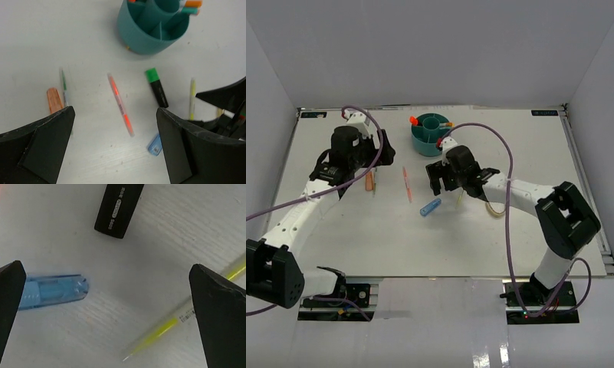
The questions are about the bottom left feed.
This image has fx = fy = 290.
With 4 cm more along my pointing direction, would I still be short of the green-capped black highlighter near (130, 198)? Yes.
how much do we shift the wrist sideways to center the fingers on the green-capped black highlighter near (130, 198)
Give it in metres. right: 0.015
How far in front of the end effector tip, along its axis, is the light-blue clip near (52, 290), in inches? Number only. 1.0
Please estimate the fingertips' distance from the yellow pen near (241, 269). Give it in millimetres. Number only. 122
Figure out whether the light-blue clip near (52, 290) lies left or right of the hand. left
